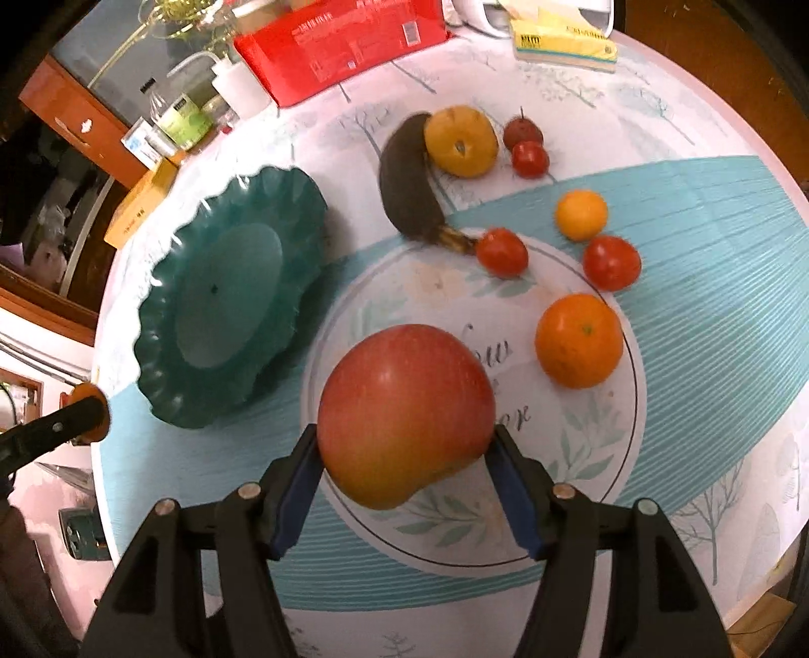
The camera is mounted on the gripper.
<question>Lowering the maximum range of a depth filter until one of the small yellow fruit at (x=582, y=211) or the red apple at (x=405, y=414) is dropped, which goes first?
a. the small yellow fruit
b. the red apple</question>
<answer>a.</answer>
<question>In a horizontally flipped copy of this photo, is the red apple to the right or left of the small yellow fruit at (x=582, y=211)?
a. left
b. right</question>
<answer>b.</answer>
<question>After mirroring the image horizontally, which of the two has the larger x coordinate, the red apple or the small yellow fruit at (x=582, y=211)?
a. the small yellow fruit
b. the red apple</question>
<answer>b.</answer>
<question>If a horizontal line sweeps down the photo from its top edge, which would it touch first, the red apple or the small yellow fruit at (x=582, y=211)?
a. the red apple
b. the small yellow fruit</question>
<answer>b.</answer>
